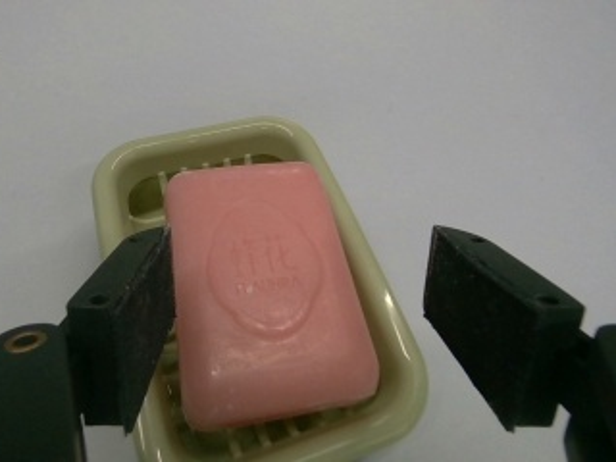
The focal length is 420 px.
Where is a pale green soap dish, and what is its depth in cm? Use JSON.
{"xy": [335, 434], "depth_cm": 11.3}
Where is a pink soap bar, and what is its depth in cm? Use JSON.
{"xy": [278, 351], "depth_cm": 11.0}
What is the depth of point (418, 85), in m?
0.228
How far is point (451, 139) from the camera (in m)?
0.210
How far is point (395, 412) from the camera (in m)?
0.116
